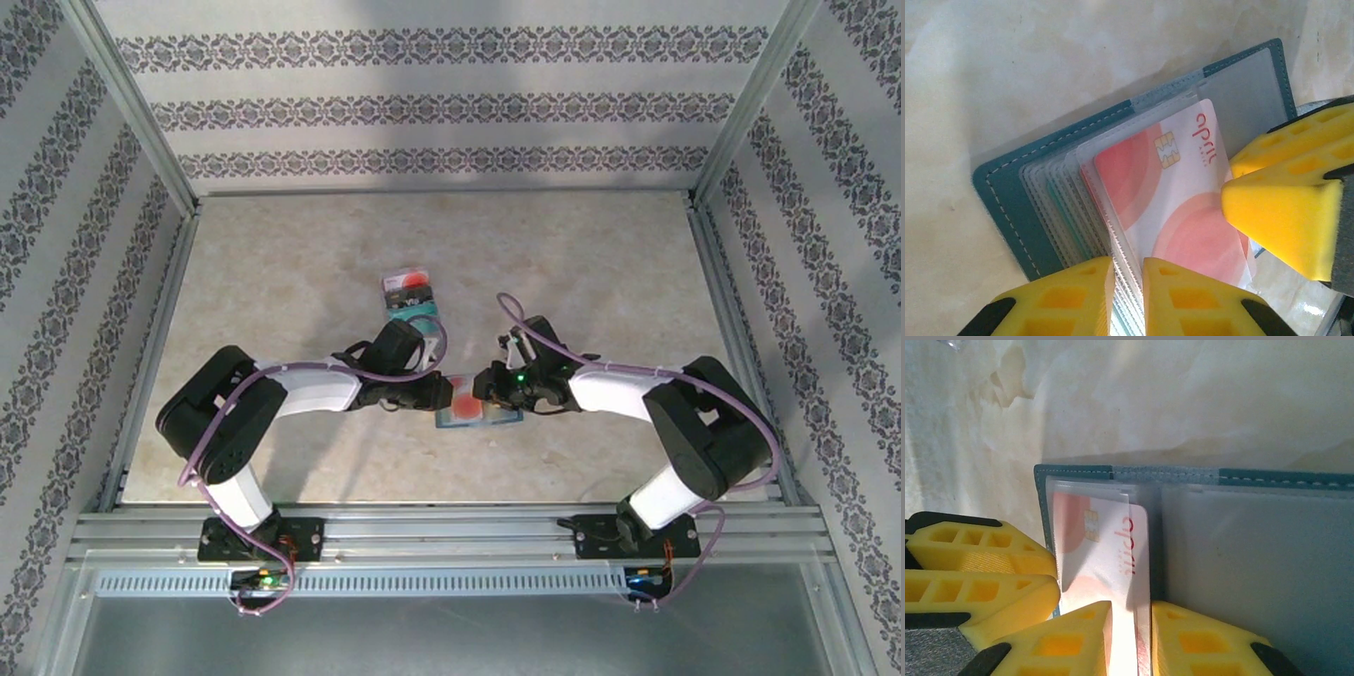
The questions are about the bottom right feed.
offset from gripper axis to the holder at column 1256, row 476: right by 33 millimetres and up by 49 millimetres
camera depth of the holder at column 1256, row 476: 73 millimetres
